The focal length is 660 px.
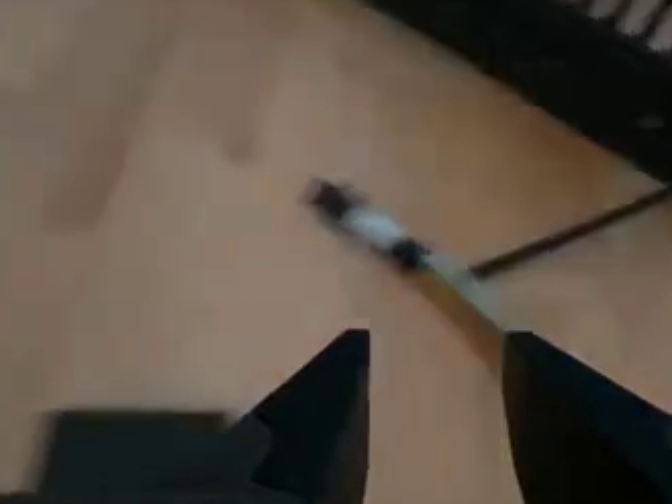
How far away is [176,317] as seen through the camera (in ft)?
0.699

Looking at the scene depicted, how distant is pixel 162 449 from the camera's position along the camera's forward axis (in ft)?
0.612

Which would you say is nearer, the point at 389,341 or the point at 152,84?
the point at 389,341

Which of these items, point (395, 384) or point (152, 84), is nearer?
point (395, 384)

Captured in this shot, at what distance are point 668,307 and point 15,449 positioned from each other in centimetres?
21.3

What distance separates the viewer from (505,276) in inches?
9.00

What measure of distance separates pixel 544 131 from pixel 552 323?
0.086 metres

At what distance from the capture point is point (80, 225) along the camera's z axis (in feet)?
0.748

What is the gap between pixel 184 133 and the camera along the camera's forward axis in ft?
0.823

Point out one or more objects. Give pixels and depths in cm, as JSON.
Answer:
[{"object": "small plug", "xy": [374, 229], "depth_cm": 23.4}]

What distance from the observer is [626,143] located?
0.250m

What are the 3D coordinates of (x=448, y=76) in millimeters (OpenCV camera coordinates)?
(47, -73, 275)

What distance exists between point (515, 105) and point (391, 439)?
0.149 m

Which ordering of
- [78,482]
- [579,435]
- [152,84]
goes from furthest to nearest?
[152,84]
[78,482]
[579,435]

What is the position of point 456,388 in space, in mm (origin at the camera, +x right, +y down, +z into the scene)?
(38, 43, 207)

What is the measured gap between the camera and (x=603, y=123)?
0.252 metres

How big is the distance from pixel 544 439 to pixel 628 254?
17.3 centimetres

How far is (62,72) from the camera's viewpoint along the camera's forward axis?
262 mm
